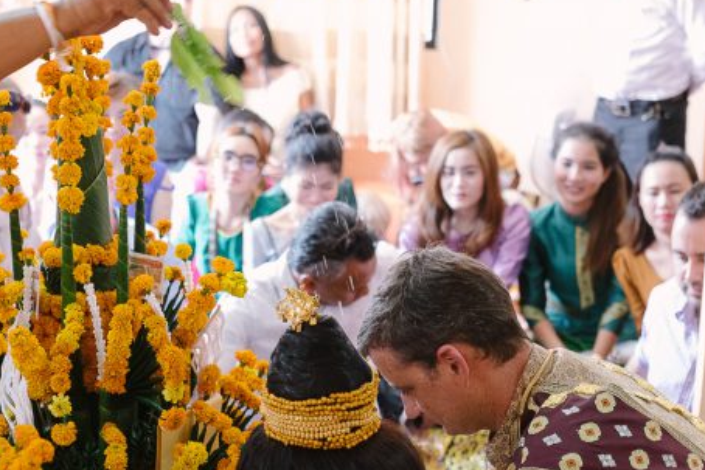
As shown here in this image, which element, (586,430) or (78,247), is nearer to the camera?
(78,247)

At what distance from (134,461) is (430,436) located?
2731mm

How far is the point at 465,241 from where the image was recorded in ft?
15.0

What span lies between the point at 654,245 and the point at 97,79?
345 cm

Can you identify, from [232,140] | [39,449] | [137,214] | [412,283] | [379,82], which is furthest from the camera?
[379,82]

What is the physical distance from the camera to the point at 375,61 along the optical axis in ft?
22.8

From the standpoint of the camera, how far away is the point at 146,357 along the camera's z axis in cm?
138

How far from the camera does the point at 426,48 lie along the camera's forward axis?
7.14m

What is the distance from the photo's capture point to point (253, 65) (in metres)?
6.66

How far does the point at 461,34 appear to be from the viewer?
709 centimetres

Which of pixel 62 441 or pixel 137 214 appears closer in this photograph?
pixel 62 441

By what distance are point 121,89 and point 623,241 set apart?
2.04 meters

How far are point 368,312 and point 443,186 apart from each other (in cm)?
280

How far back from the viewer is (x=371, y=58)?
6.96m

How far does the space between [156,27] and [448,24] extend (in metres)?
5.70

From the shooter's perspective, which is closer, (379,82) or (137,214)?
(137,214)

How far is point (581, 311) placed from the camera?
181 inches

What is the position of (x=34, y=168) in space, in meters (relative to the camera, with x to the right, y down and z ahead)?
(-1.44, -0.30, 5.70)

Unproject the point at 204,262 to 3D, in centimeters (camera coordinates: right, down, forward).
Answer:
(-56, 11, 481)

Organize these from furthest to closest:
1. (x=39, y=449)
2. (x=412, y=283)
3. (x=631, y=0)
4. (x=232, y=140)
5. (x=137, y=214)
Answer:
(x=631, y=0), (x=232, y=140), (x=412, y=283), (x=137, y=214), (x=39, y=449)

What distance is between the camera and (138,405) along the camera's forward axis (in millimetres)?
1380

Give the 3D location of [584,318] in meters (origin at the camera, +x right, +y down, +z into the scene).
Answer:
(0.82, 0.30, 4.57)

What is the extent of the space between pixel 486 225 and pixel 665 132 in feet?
4.80
